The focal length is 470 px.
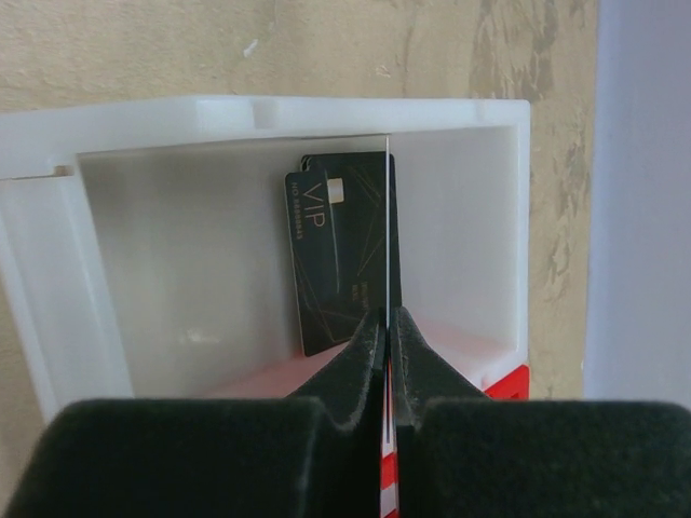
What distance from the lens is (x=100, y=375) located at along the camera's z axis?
0.449 ft

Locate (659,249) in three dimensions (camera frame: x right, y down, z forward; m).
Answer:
(0.285, -0.009, 0.398)

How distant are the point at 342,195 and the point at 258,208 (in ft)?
0.135

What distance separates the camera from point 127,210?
175mm

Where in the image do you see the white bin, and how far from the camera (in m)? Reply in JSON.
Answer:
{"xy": [249, 113], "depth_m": 0.116}

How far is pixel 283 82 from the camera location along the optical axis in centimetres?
20.7

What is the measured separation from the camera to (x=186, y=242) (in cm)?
18.9

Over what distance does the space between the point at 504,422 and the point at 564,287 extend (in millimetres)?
411

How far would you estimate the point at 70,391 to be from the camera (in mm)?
140

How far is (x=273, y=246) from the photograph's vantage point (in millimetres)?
213

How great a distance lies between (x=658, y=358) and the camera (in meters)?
0.415

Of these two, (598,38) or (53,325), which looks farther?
(598,38)

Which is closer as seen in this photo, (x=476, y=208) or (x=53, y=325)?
(x=53, y=325)

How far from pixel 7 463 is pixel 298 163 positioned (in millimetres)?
152

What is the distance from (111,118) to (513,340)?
0.179 meters

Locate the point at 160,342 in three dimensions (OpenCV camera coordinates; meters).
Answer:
(-0.071, 0.032, 0.188)

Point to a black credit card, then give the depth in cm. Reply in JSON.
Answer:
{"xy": [336, 259], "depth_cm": 22.7}

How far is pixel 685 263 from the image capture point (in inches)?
15.05

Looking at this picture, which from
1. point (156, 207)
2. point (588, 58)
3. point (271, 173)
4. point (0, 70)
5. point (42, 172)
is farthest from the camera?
point (588, 58)

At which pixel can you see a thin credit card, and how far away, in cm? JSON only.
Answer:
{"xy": [387, 216], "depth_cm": 24.3}
